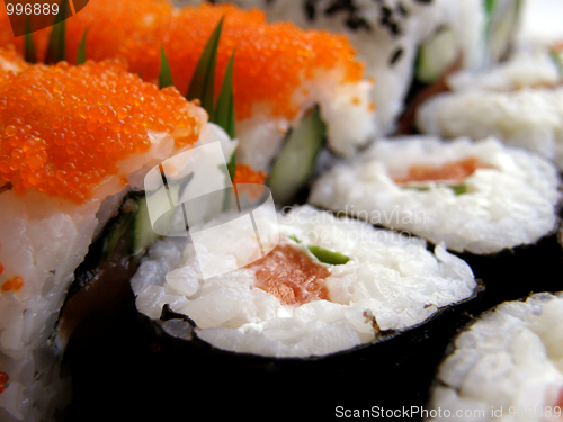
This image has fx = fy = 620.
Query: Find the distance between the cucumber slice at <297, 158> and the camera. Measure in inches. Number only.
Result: 3.3
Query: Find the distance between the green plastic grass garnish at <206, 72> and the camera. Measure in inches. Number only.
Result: 2.9
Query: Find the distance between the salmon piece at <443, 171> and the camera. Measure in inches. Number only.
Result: 3.4
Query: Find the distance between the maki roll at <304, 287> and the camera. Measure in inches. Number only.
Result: 2.5
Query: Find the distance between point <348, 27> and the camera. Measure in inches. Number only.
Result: 4.0
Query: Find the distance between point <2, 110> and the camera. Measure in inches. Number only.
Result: 2.3
